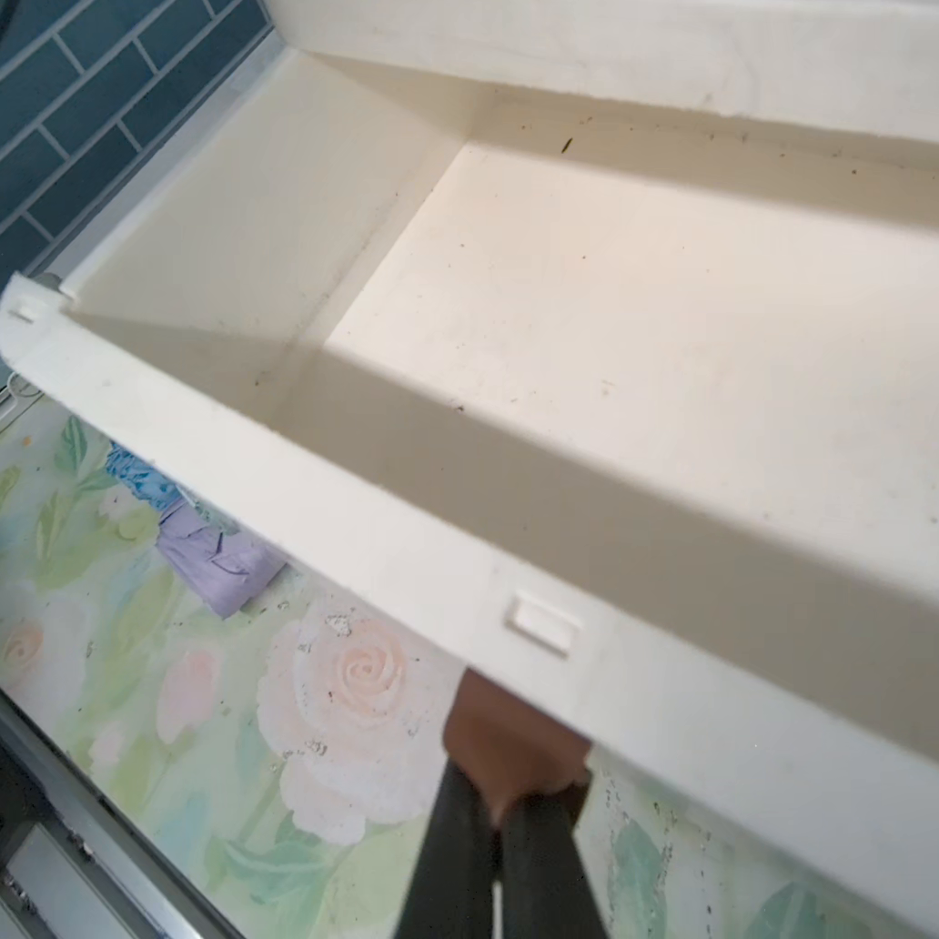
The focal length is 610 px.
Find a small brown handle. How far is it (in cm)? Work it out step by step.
Position in the image: (503, 737)
Edge pixels: (445, 724), (558, 793)
Size in pixels = sqrt((558 - 445)^2 + (793 - 724)^2) = 132 px
Real size: about 1.7 cm
Distance = focal length * real size / size in pixels = 610 * 1.7 / 132 = 7.9 cm
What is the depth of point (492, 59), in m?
0.121
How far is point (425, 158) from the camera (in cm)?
18.1
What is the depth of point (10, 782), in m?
0.312
